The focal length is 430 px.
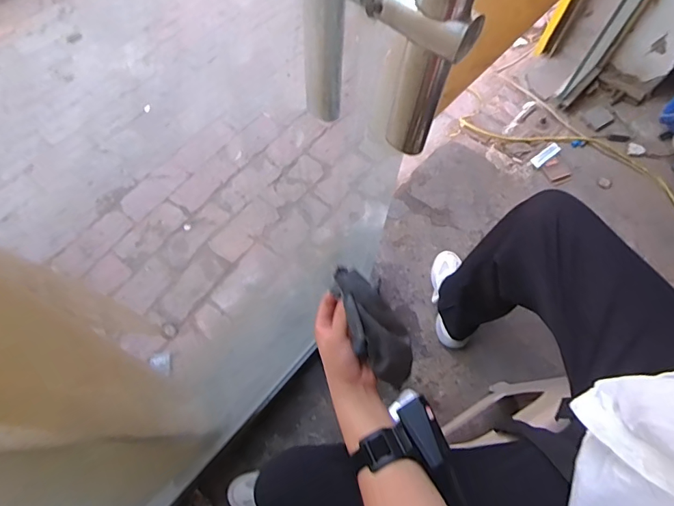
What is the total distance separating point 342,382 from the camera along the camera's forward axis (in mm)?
518

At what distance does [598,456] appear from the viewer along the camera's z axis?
39.5 cm

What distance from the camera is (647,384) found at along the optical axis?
36.1 centimetres

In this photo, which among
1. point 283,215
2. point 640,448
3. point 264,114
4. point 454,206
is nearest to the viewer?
point 640,448

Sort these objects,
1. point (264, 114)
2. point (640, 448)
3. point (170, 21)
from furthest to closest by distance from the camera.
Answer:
point (170, 21), point (264, 114), point (640, 448)

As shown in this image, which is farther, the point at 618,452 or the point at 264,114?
the point at 264,114

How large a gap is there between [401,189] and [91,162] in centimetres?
106.9

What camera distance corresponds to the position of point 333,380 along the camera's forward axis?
52.2cm

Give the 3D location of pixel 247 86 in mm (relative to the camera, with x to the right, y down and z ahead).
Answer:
(-347, -648, 1689)

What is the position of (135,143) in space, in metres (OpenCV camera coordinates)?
(-0.733, -0.399, 1.580)

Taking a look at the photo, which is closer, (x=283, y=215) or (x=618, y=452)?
(x=618, y=452)

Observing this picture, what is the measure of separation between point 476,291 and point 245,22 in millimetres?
1568

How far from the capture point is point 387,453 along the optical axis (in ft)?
1.49

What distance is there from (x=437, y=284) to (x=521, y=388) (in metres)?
0.33

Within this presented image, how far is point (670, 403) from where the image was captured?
1.014 feet

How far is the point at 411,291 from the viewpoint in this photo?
117.7 centimetres

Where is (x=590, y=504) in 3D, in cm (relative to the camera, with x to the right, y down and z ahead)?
(22.6, 22.5, 38.8)

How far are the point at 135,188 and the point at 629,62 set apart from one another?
1.74 meters

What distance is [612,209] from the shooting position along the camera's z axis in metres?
1.35

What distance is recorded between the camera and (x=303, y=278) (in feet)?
4.18

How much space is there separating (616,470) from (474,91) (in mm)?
1608

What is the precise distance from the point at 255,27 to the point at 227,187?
2.580 ft

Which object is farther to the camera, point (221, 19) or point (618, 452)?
point (221, 19)
